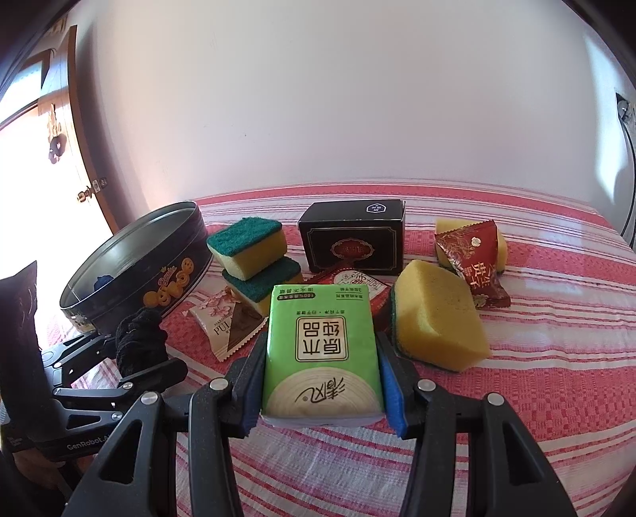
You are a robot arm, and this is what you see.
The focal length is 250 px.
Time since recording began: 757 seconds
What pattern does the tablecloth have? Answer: It has red, pink and white stripes.
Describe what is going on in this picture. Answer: A black gripper is reaching over a table and has a green pack between its jaws. Around it are yellow sponges, small wrapped packets, a black box and a round dark container. A plain pale wall is behind the table, with bright light coming in from the left.
Please identify which of pixel column 334, row 67 and the tin at column 131, row 275 is nearest the camera. Answer: The tin at column 131, row 275.
From where this photo was taken, how far away is pixel column 313, row 166? Answer: 43 cm.
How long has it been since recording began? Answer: 757 seconds
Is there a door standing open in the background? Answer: Yes, on the left.
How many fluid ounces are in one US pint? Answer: 16 fluid ounces
For the log: distance between the tin at column 131, row 275 and pixel column 334, row 467? Answer: 22 cm.
What's the z-distance of the point at column 227, row 322 from the camera? Answer: 18 cm.
